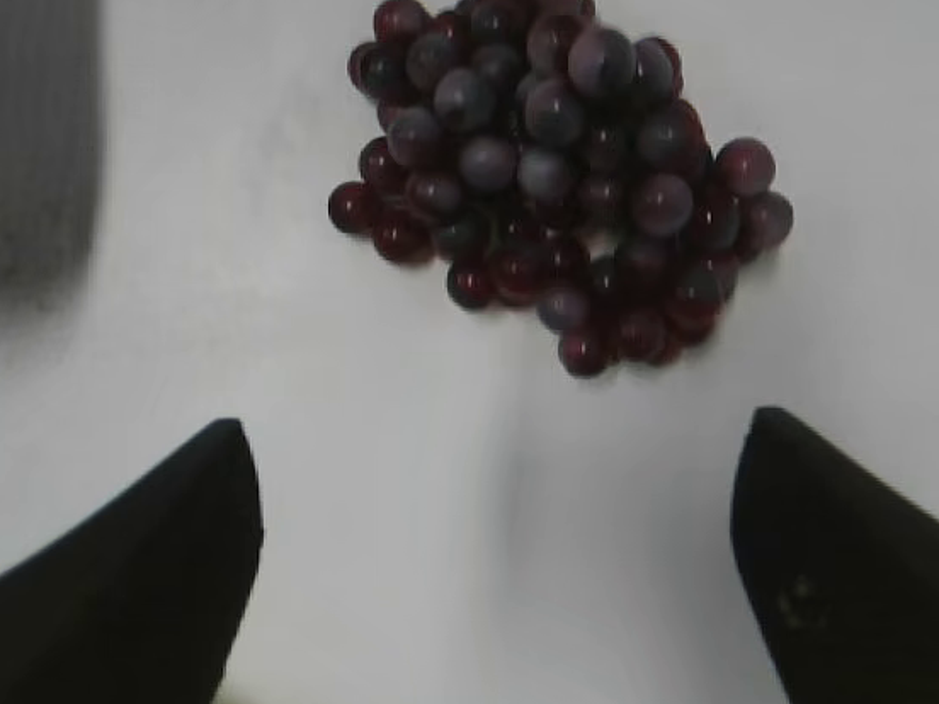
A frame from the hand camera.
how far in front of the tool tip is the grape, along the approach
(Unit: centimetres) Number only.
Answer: 13.6
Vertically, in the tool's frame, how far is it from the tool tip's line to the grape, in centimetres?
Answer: up 1.5
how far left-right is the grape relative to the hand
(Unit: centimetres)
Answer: right 1.6
